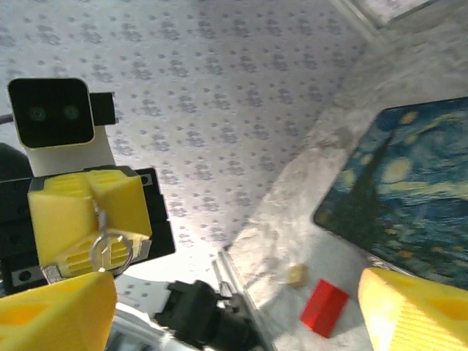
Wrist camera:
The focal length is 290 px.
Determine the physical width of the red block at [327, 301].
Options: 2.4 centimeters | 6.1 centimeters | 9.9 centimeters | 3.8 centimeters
3.8 centimeters
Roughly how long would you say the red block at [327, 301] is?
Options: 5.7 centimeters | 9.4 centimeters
5.7 centimeters
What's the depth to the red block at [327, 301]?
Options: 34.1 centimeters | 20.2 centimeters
34.1 centimeters
